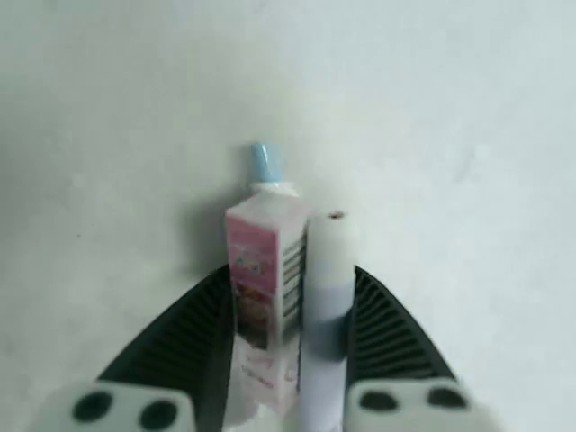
From the viewpoint of this photo, the spot at <259, 229> is 9.8cm away.
The camera depth at the light-blue cap at <266, 164> is 12.2cm.
The direct distance between the spot at <177, 97> and the light-blue cap at <266, 164> works out to 3.1cm.
The range from the camera to the white cylindrical stick at <325, 287> is 10.6cm.
The spot at <177, 97> has a depth from the camera of 11.6cm.
Relative to the camera, the spot at <340, 296> sits at a depth of 10.7cm.
